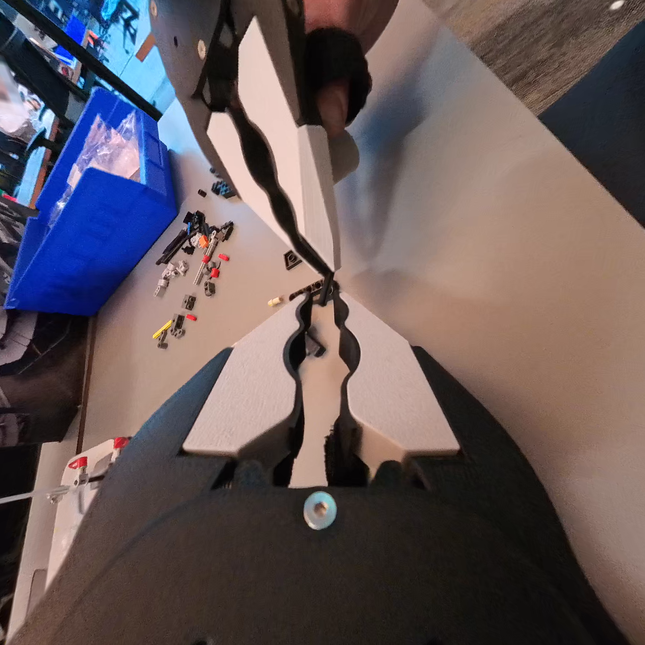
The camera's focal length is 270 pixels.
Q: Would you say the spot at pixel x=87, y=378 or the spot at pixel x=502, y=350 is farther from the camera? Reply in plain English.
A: That's the spot at pixel x=87, y=378.
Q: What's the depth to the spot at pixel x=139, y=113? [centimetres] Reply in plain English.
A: It's 41.3 centimeters away.
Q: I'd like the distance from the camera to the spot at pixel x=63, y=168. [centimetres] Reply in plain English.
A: I'd estimate 44.8 centimeters.
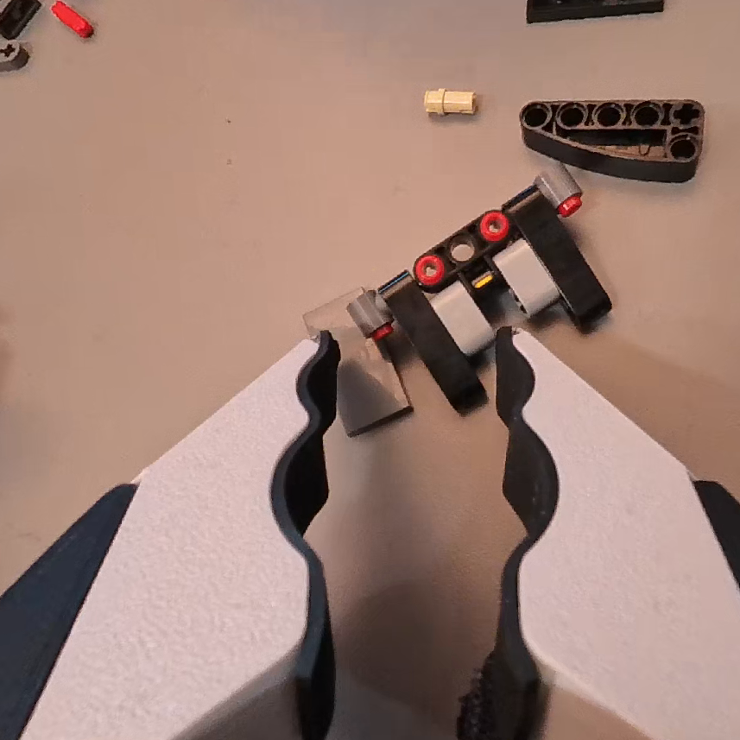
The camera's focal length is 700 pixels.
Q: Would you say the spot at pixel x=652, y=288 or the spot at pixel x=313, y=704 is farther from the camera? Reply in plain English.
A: That's the spot at pixel x=652, y=288.
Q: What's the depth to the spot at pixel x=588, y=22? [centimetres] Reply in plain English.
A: It's 17.1 centimeters away.
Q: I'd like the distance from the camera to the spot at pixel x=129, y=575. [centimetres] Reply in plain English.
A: I'd estimate 8.0 centimeters.
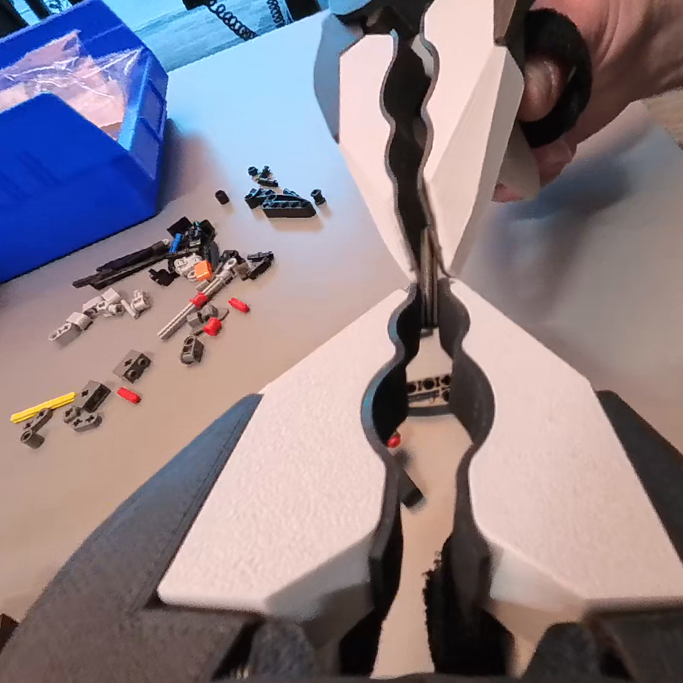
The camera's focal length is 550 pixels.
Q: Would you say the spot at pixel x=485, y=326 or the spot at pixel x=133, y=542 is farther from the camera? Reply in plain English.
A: That's the spot at pixel x=485, y=326.
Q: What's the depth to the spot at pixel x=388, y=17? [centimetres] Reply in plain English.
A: It's 19.4 centimeters away.
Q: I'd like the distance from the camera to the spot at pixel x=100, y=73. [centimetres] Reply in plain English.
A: I'd estimate 50.3 centimeters.
